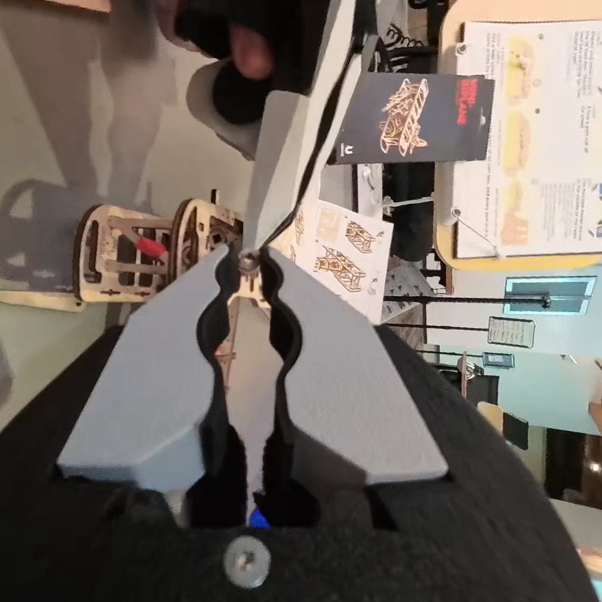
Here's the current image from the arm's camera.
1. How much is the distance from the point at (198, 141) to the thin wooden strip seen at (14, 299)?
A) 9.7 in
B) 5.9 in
B
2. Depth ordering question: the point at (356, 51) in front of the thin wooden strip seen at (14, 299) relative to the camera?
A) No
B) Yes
A
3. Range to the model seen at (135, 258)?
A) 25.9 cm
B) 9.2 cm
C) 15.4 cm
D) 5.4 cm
C
